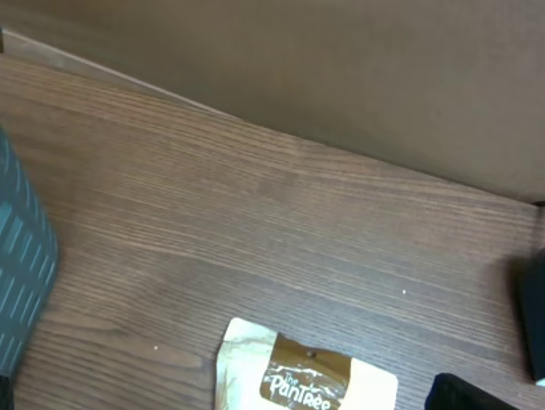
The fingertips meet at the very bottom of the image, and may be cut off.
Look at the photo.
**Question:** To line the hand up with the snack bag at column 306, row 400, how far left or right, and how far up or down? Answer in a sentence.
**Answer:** The move is 7.7 cm right and 20.3 cm down.

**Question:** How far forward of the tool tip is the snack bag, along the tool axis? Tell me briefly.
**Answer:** Roughly 19.2 cm ahead of the tips.

